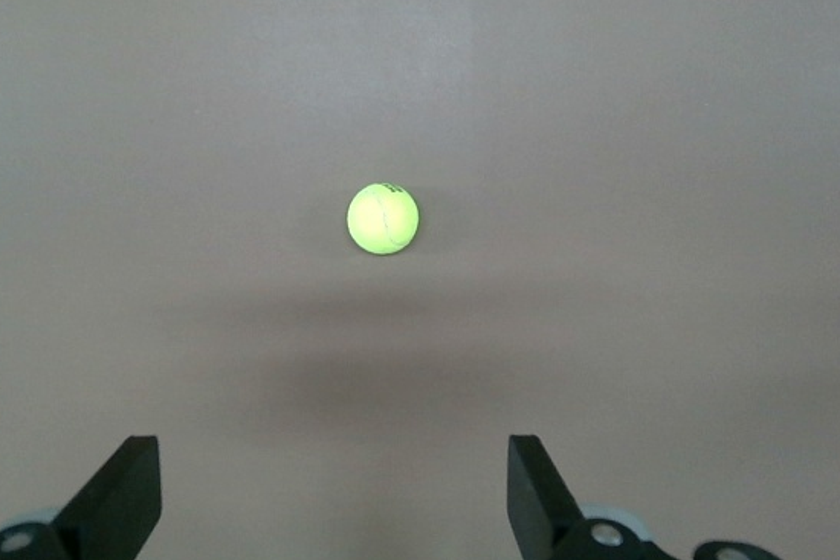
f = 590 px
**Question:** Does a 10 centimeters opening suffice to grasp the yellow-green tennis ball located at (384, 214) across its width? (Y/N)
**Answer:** Y

